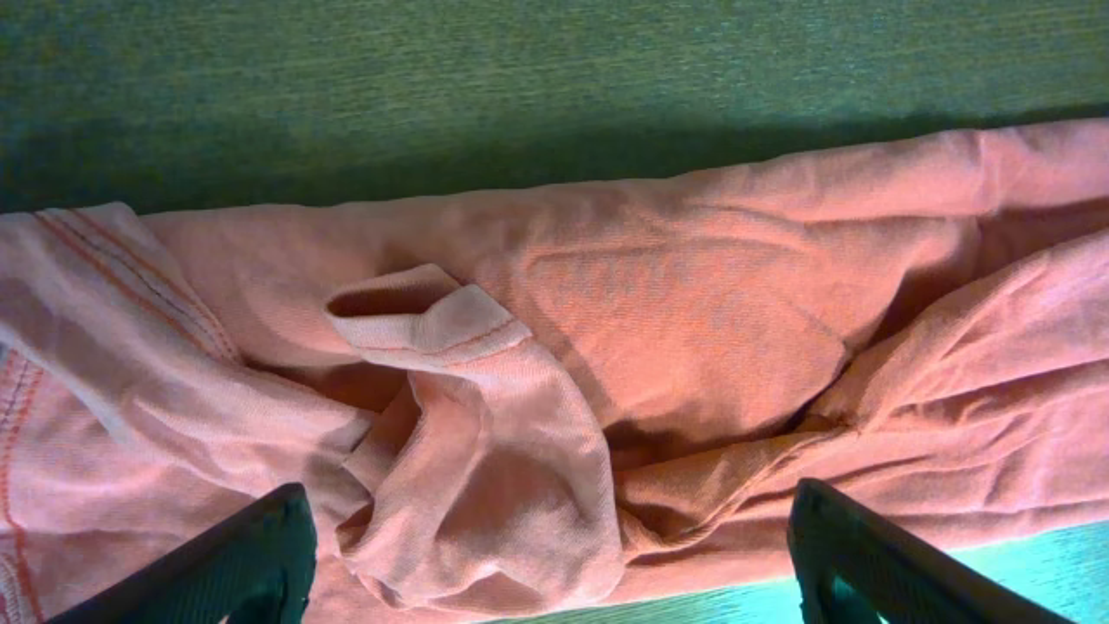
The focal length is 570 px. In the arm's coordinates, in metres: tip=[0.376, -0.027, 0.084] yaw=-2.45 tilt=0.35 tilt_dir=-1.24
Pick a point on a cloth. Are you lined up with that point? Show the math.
Cloth: pixel (548, 371)
Where the gripper would land: (525, 414)
Gap right in the picture ≈ 0.005 m
Gap up in the picture ≈ 0.014 m
Picture right, in the arm's axes = (cos(yaw), sin(yaw)) = (cos(-2.45), sin(-2.45)) = (-0.770, -0.638)
Picture up, in the arm's axes = (-sin(yaw), cos(yaw)) = (0.638, -0.770)
Move = gap right × picture right + gap up × picture up = 0.005 × (-0.770, -0.638) + 0.014 × (0.638, -0.770) = (0.005, -0.014) m
Target = tip + move = (0.376, -0.027) + (0.005, -0.014) = (0.381, -0.041) m
Length of the move = √(0.005² + (-0.014)²) = 0.015 m
Lined up (within 0.02 m)? 0.015 < 0.02, so yes
